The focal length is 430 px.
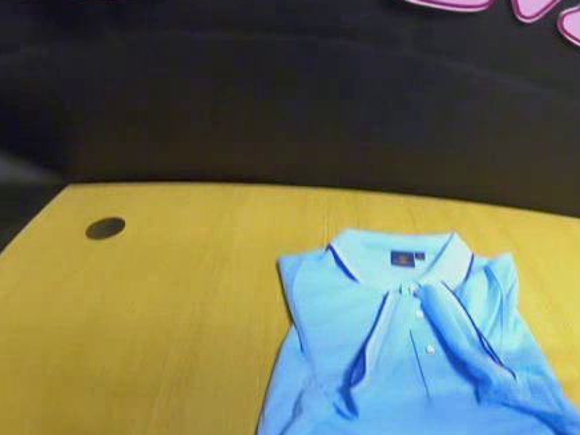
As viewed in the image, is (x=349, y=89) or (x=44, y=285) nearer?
(x=44, y=285)

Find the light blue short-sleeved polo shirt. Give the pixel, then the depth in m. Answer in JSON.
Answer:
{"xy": [417, 383], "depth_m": 0.289}

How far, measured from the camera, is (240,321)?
0.36 meters

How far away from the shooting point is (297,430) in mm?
251

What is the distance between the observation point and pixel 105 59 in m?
0.44

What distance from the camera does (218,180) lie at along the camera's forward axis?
1.939 feet

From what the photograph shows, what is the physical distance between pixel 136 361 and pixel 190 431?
0.09 meters

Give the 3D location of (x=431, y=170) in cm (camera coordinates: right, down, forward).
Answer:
(18.7, -7.7, 55.4)

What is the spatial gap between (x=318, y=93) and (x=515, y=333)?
0.36 meters

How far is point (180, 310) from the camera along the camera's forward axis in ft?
1.21

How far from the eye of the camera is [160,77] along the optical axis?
463mm

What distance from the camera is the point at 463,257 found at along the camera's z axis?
1.526 ft

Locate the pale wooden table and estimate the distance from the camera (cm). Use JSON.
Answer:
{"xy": [83, 397], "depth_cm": 27.5}

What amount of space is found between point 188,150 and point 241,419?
1.306 feet

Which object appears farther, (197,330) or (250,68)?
(250,68)

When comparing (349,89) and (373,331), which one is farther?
(349,89)

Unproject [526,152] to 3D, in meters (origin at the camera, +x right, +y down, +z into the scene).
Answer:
(0.307, -0.115, 0.508)

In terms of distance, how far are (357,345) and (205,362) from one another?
126 millimetres

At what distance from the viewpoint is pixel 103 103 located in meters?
0.48
